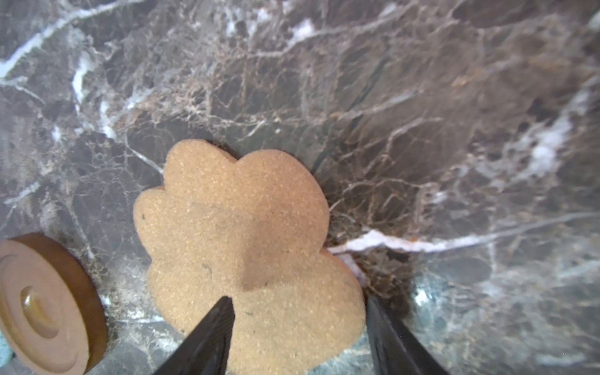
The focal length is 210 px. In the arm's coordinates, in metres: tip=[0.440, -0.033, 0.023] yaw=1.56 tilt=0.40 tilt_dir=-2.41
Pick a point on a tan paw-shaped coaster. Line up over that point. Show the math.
Tan paw-shaped coaster: pixel (232, 225)
Where the gripper would land: (297, 303)
Offset right in the picture ≈ -0.031 m
Offset up in the picture ≈ 0.032 m
Picture right, in the arm's axes = (cos(yaw), sin(yaw)) = (cos(1.56), sin(1.56)) = (0.011, 1.000)
Picture up, in the arm's axes = (-sin(yaw), cos(yaw)) = (-1.000, 0.011)
Move = offset right × picture right + offset up × picture up = -0.031 × (0.011, 1.000) + 0.032 × (-1.000, 0.011) = (-0.032, -0.031) m
New position = tip + move = (0.440, -0.033) + (-0.032, -0.031) = (0.408, -0.064) m
Length of the move = √((-0.032)² + (-0.031)²) = 0.045 m
Lined up before moving (within 0.02 m)? 0.045 ≥ 0.02, so no
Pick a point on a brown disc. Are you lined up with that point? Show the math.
Brown disc: pixel (53, 322)
Where the gripper would land: (297, 303)
Offset right in the picture ≈ -0.186 m
Offset up in the picture ≈ -0.053 m
Picture right, in the arm's axes = (cos(yaw), sin(yaw)) = (cos(1.56), sin(1.56)) = (0.011, 1.000)
Picture up, in the arm's axes = (-sin(yaw), cos(yaw)) = (-1.000, 0.011)
Move = offset right × picture right + offset up × picture up = -0.186 × (0.011, 1.000) + (-0.053) × (-1.000, 0.011) = (0.051, -0.187) m
New position = tip + move = (0.440, -0.033) + (0.051, -0.187) = (0.491, -0.220) m
Length of the move = √(0.051² + (-0.187)²) = 0.194 m
Lined up (within 0.02 m)? 0.194 ≥ 0.02, so no
